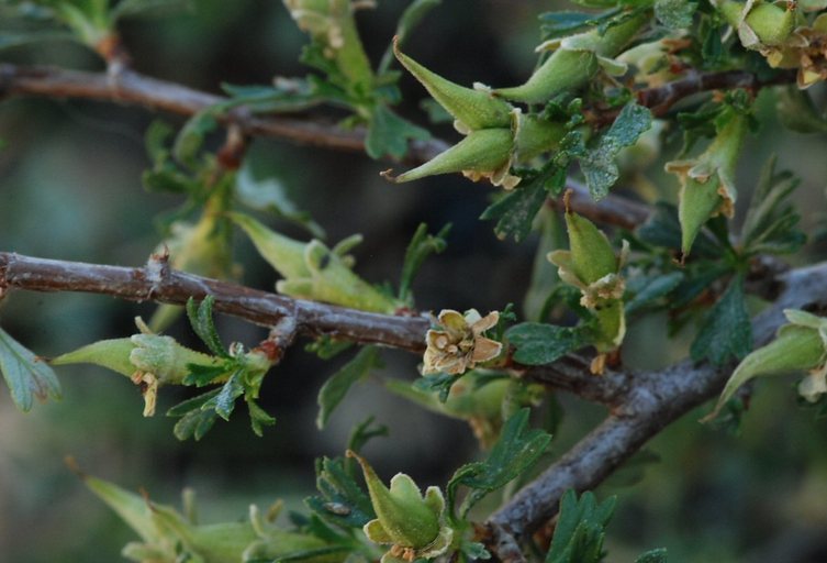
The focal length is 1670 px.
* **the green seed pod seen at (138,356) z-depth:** 184 mm
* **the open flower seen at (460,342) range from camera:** 185 mm
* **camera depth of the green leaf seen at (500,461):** 190 mm
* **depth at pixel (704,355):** 208 mm
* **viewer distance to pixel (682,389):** 211 mm
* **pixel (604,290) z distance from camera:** 192 mm
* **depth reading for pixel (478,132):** 179 mm
